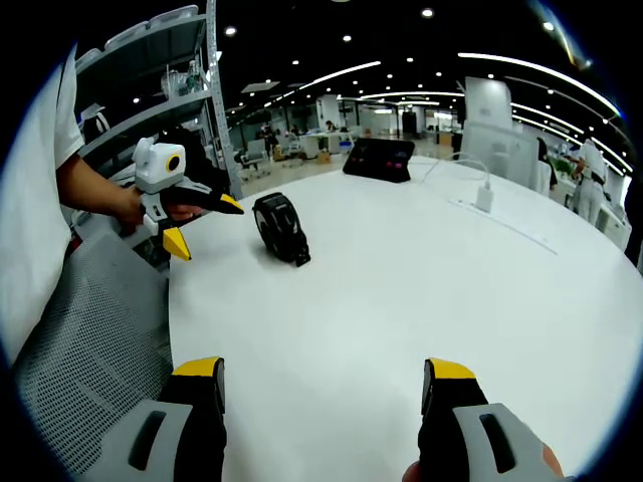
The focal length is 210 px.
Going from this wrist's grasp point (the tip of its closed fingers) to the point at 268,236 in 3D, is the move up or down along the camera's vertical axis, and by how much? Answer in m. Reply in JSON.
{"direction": "up", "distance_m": 0.090}

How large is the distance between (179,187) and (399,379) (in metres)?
0.361

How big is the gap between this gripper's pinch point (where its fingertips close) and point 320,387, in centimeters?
5.0

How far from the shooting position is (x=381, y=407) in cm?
12.5

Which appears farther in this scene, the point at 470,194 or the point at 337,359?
the point at 470,194

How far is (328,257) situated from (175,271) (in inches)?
11.10

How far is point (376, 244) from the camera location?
31.4 cm

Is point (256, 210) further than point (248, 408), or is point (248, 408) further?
point (256, 210)

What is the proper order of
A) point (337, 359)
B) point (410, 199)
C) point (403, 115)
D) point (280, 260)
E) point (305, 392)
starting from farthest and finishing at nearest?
1. point (403, 115)
2. point (410, 199)
3. point (280, 260)
4. point (337, 359)
5. point (305, 392)

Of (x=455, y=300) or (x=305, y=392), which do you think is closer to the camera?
(x=305, y=392)

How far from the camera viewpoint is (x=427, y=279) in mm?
236

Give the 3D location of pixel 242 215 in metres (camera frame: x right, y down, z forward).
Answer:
(-0.207, -0.100, 0.502)

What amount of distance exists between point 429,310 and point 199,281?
0.318 meters

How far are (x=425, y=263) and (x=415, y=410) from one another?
19.0cm

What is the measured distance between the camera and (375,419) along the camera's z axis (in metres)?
0.117

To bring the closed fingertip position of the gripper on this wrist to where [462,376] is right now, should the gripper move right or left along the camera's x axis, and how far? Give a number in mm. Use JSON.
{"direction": "right", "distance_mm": 65}

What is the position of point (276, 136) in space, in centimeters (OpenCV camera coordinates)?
(-126.5, -313.9, 488.9)

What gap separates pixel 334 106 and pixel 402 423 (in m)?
6.526

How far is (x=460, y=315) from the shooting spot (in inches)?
7.18

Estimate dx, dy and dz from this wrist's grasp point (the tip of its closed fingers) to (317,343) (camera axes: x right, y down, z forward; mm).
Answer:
(-10, 20, 59)

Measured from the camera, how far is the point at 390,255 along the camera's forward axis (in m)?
0.287

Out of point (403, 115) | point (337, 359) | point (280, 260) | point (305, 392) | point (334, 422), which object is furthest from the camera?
point (403, 115)

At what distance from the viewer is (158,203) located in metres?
0.213

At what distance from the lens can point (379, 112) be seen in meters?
4.889

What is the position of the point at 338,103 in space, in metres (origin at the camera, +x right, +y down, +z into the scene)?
(0.379, -4.313, 4.956)

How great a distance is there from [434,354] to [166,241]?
30.4cm

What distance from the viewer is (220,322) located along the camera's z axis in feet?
0.708
